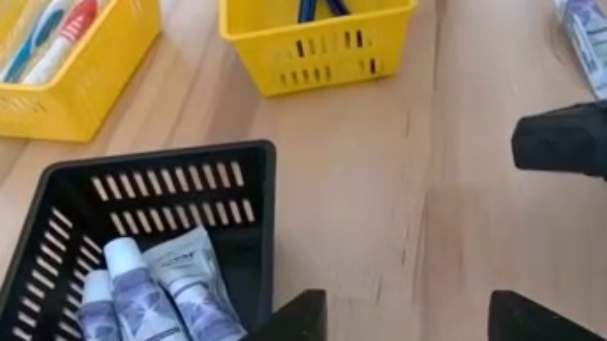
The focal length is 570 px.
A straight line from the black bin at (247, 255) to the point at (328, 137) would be nine centimetres long.
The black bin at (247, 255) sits thirty centimetres from the camera.
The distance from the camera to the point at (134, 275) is twenty-six centimetres.
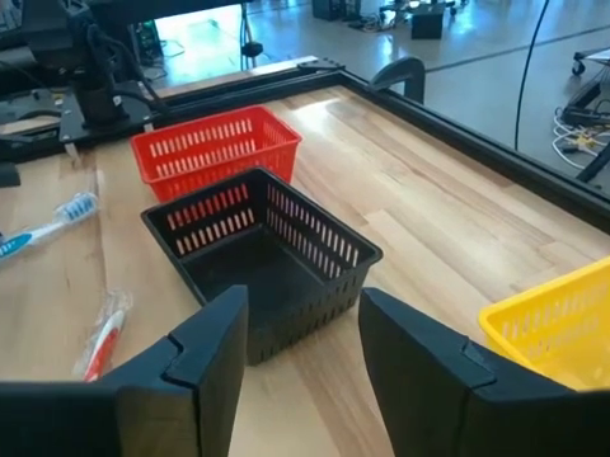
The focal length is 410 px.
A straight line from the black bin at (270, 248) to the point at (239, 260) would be three centimetres long.
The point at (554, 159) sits two hundred eleven centimetres from the camera.
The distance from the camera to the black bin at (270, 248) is thirty-five centimetres.
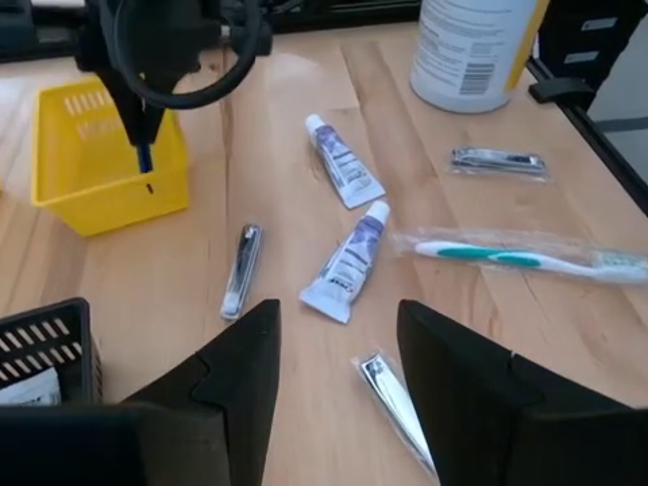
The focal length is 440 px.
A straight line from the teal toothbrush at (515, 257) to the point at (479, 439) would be twenty-eight centimetres long.
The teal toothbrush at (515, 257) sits thirty-two centimetres from the camera.
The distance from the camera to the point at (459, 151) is thirty-nine centimetres.
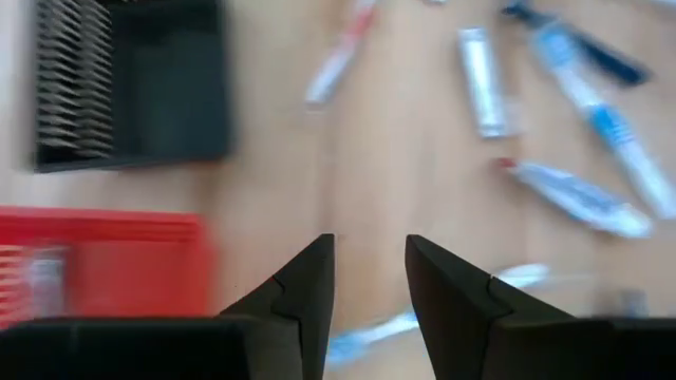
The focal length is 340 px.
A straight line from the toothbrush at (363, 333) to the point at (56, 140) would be twenty-one centimetres long.
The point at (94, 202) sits twenty-three centimetres from the camera.
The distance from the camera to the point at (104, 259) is twenty-two centimetres.
